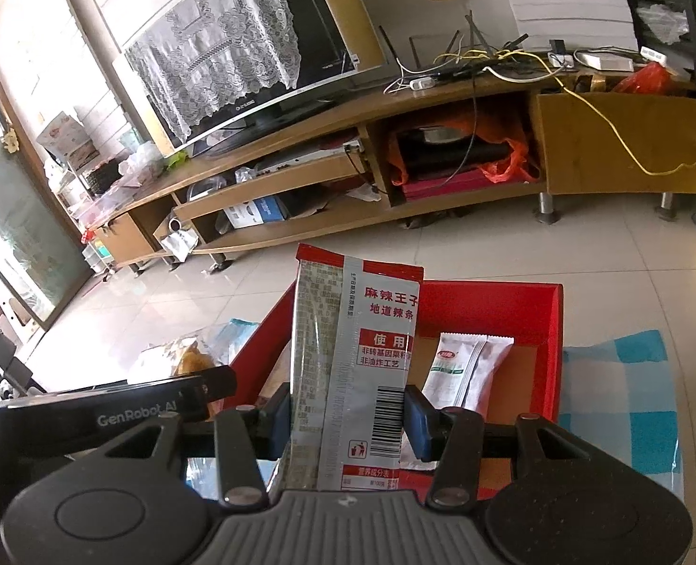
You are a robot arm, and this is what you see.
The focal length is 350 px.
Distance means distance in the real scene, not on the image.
The vector from the point at <304, 428> to the point at <276, 30> has a length of 104 cm.
From the viewpoint, the point at <561, 61> is farther than the point at <304, 428> by approximately 47 cm.
The camera is separated from the point at <85, 115> by 135 cm.
The estimated distance from the point at <85, 115> to the point at <561, 61> is 208 cm.
Between the point at <566, 419> and the point at <276, 30>, the one more in the foreground is the point at <566, 419>.
The point at <417, 22> has a depth from the camera of 84 cm.
Looking through the camera, the point at <399, 228> is about 104 cm away.
